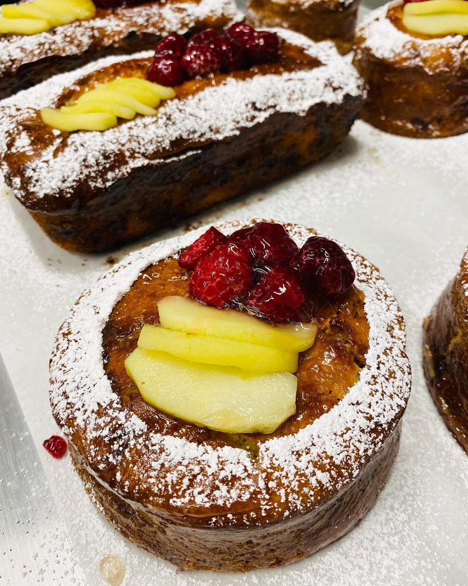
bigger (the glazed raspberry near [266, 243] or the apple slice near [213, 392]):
apple slice
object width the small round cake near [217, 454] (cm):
11.6
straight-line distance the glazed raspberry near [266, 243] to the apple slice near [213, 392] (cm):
5.8
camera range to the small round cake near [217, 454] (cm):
21.2
